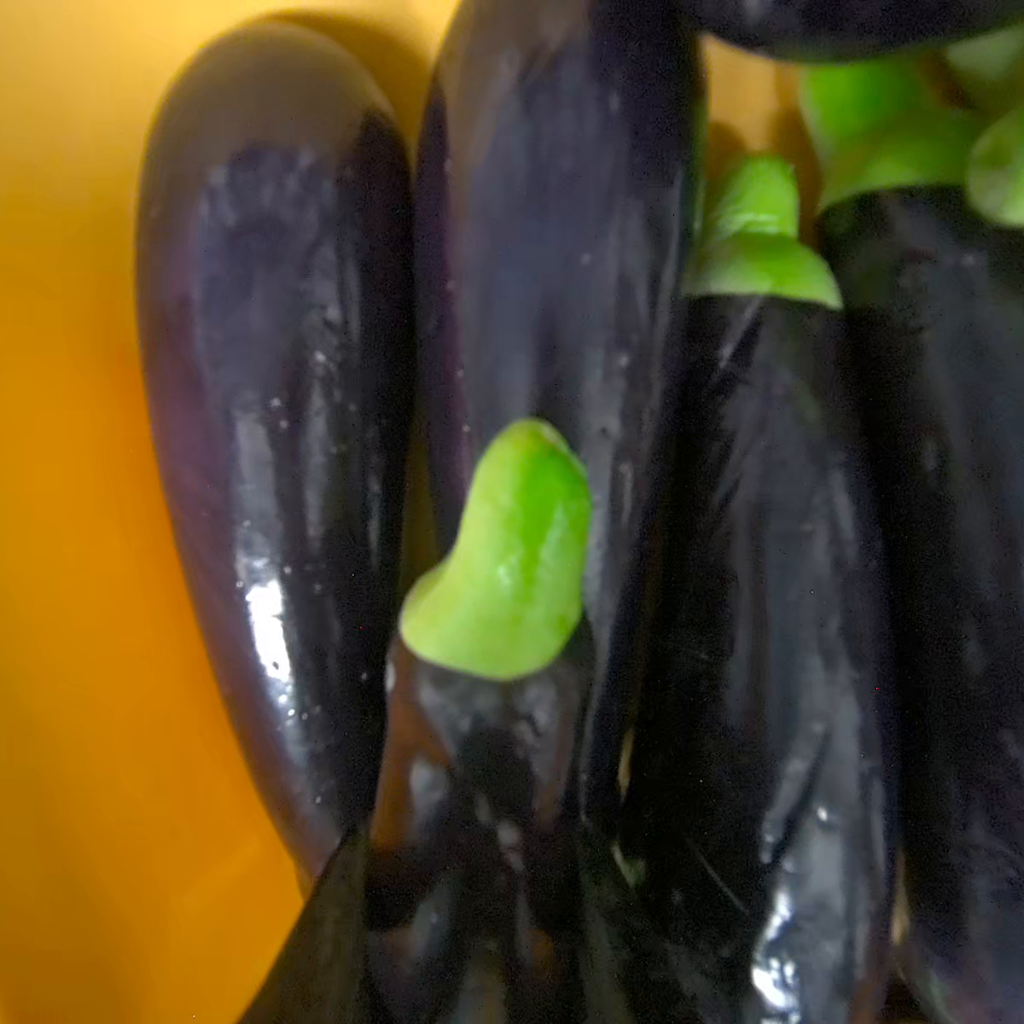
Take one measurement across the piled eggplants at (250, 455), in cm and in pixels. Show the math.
Actual span ≈ 3.6 cm
Edges: (156, 455), (407, 455)
Span in pixels = 407 - 156 = 251 px
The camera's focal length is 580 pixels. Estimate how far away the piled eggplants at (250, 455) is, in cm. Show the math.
Distance = focal length · actual span / span in pixels = 580 · 3.6 / 251 = 8.3 cm
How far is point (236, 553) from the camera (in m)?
0.081
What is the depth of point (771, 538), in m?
0.076
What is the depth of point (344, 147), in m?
0.078
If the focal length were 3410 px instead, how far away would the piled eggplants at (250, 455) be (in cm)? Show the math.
Distance = focal length · actual span / span in pixels = 3410 · 3.6 / 251 = 48.9 cm
